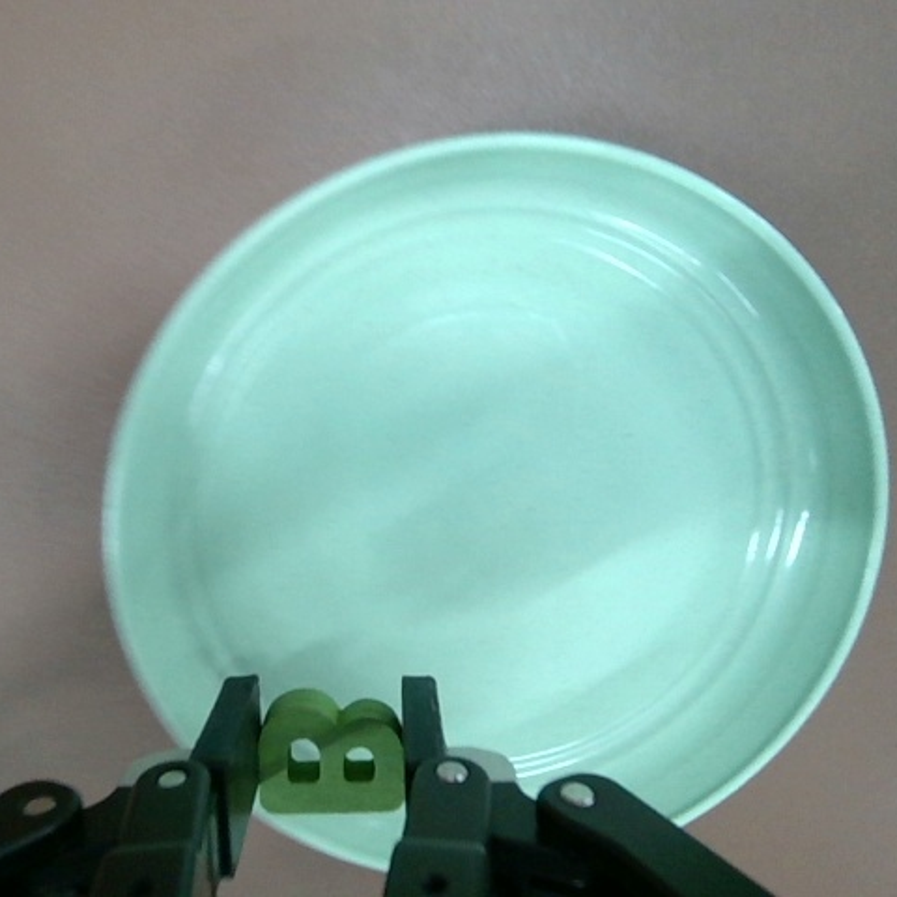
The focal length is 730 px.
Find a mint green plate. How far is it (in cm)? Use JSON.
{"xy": [511, 421], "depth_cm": 19.7}
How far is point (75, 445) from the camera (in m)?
0.200
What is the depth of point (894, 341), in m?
0.201
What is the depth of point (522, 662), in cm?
21.3
